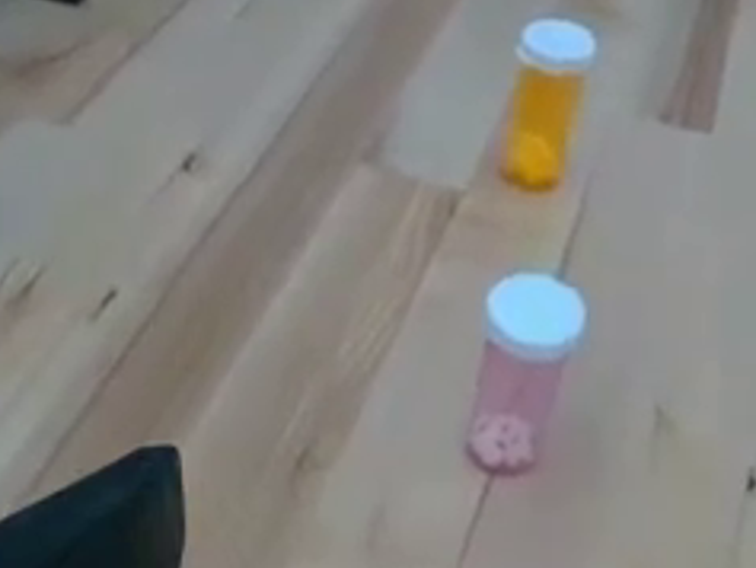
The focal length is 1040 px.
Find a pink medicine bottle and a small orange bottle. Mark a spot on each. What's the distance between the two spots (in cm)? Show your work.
Pink medicine bottle: at (534, 314), depth ~ 27.2 cm
Small orange bottle: at (556, 46), depth ~ 36.8 cm
Offset across the image ~ 9.7 cm
Depth offset = 36.8 - 27.2 = 9.6 cm
Straight-line distance = sqrt(offset across the image**2 + depth offset**2) = sqrt(9.7**2 + 9.6**2) = 13.6 cm
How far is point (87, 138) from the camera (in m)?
0.402
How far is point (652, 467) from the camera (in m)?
0.319
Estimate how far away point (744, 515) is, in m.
0.309
